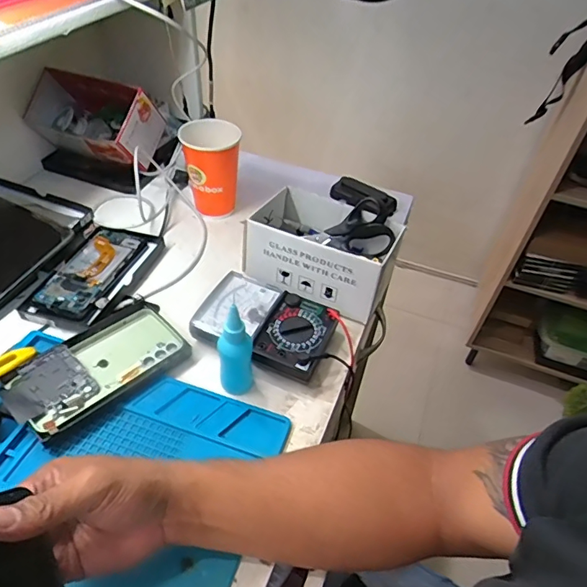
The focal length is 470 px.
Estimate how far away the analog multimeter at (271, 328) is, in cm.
56.2
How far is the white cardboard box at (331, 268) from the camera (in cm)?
61.2
